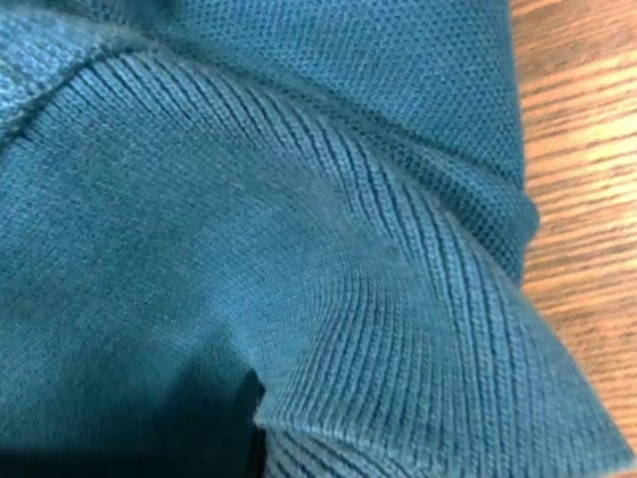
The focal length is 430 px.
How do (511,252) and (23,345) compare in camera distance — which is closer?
(511,252)

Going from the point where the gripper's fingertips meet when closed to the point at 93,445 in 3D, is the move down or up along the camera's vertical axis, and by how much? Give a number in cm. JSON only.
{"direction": "down", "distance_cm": 2.2}

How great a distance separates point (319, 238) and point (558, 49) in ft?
0.211

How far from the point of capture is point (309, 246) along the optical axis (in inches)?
3.97

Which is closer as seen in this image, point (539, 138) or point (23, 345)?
point (539, 138)

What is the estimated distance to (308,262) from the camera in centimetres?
10.1

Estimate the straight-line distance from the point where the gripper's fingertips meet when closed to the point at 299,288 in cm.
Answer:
2.3

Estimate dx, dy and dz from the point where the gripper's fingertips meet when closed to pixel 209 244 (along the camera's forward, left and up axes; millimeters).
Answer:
(13, 23, 33)

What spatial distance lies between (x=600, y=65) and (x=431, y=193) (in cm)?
4.3

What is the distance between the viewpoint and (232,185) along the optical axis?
0.103m

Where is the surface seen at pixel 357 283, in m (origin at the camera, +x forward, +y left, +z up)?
(0.095, -0.009, -0.010)

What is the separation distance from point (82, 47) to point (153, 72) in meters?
0.020

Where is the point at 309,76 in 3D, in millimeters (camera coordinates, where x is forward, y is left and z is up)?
(101, 2, 38)

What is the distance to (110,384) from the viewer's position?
0.374 ft

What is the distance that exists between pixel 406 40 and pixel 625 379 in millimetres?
88

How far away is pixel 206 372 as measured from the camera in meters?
0.108

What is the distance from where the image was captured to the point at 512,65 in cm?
9.2

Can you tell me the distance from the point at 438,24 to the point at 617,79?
0.038 meters

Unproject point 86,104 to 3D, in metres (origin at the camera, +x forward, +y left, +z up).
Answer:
(0.106, 0.058, 0.034)

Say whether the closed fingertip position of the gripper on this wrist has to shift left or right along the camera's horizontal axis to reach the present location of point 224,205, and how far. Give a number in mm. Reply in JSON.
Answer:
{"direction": "left", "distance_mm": 18}

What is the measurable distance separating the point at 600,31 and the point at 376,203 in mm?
58

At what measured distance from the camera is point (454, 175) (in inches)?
3.61

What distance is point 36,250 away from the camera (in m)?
0.113

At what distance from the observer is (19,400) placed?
0.118 m

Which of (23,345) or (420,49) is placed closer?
(420,49)
